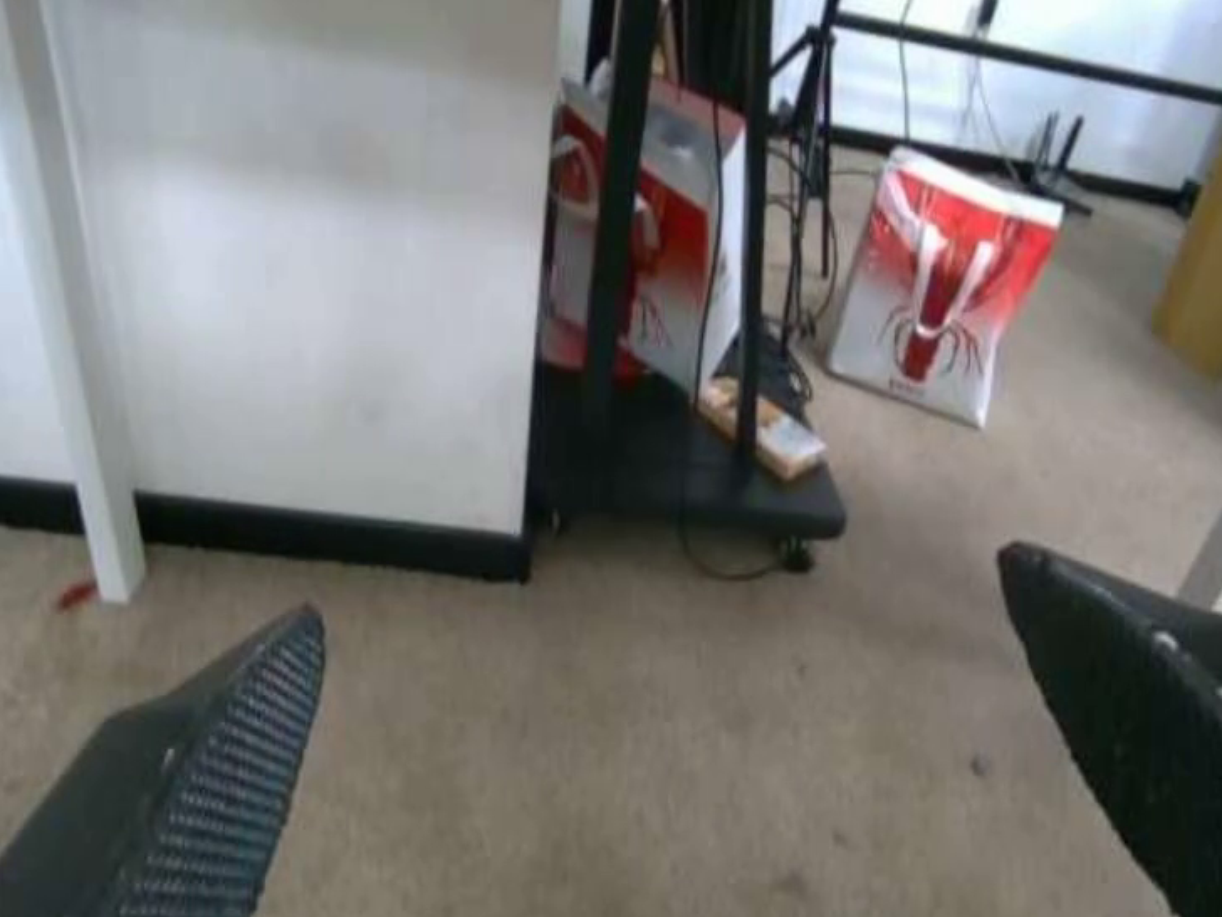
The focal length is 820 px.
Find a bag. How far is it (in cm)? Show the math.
Position in the image: (954, 249)
Endpoints: (858, 257), (1014, 314)
Size in pixels = √((1014 - 858)² + (314 - 257)²) = 166 px
Real size ≈ 26.5 cm
Depth = focal length × real size / size in pixels = 820 × 26.5 / 166 = 130.9 cm
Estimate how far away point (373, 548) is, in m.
0.94
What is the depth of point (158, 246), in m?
0.78
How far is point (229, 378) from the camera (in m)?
0.85
